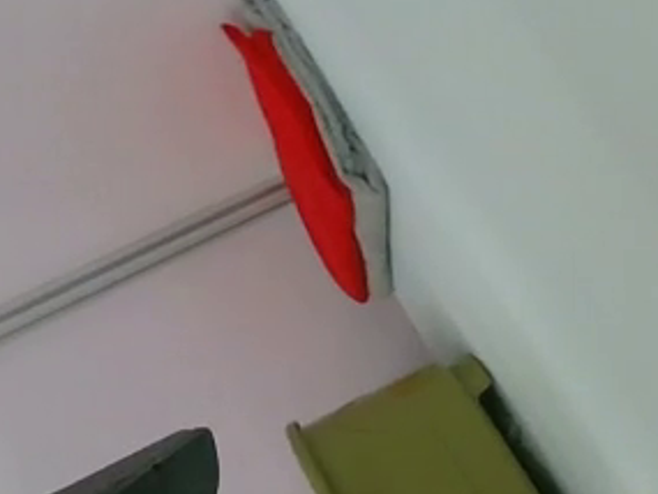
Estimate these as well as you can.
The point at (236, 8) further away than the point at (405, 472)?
Yes.
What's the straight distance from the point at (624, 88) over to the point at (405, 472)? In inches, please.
17.3
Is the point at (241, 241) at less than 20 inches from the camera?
No.
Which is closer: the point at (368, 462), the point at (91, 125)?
point at (368, 462)
